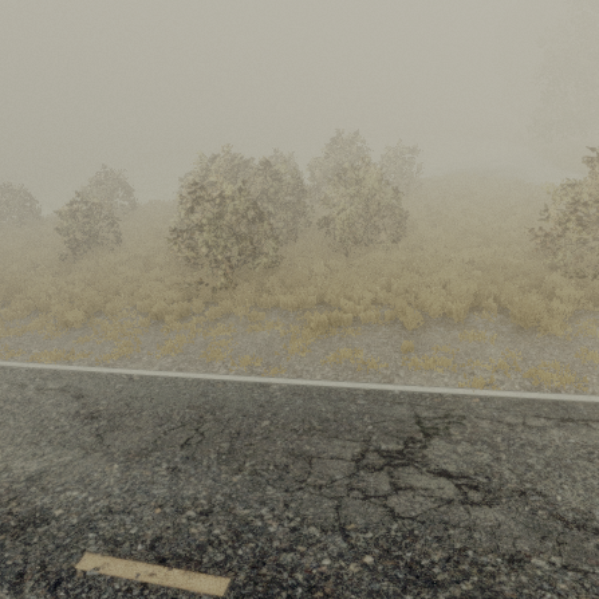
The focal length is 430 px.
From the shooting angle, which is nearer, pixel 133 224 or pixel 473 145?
pixel 133 224

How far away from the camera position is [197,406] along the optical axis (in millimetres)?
7534

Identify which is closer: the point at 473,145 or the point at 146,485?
the point at 146,485

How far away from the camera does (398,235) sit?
14941mm

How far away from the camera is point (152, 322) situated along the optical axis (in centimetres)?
1156

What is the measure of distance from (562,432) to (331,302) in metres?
6.14

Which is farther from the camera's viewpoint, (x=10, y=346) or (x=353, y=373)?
(x=10, y=346)

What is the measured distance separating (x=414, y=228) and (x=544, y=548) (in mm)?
13324

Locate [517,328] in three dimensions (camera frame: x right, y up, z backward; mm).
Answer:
(4662, -623, -8689)

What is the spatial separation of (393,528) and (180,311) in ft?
26.7

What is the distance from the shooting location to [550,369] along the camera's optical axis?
7301 mm

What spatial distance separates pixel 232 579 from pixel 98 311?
386 inches

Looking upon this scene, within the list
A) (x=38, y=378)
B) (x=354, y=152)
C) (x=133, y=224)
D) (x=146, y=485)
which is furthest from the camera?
(x=133, y=224)

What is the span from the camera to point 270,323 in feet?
33.7

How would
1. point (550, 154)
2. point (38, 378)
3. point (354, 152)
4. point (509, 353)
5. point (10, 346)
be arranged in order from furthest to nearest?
point (550, 154) > point (354, 152) > point (10, 346) > point (38, 378) > point (509, 353)

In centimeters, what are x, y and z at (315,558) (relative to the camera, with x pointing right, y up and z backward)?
(20, -270, -465)

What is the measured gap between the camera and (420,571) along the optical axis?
14.1ft

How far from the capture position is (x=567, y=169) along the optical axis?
26001 mm

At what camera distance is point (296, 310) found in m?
11.0

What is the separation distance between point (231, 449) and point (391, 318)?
4956 millimetres

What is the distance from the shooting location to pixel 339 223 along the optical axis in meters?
13.9
